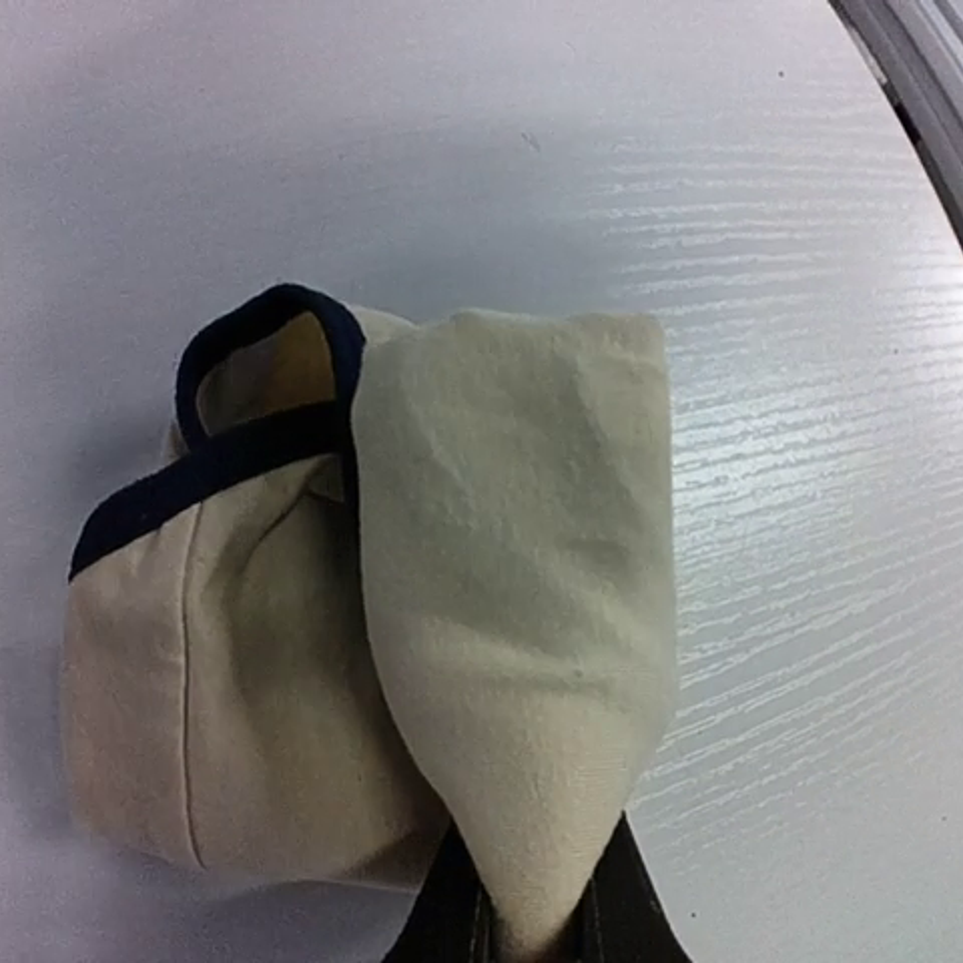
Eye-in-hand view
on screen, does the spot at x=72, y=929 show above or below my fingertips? The spot at x=72, y=929 appears below the fingertips in the picture.
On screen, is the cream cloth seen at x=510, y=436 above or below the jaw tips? In the photo, the cream cloth seen at x=510, y=436 is above the jaw tips.
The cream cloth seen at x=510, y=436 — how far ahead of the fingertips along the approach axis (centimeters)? Around 0.8 centimeters to go.
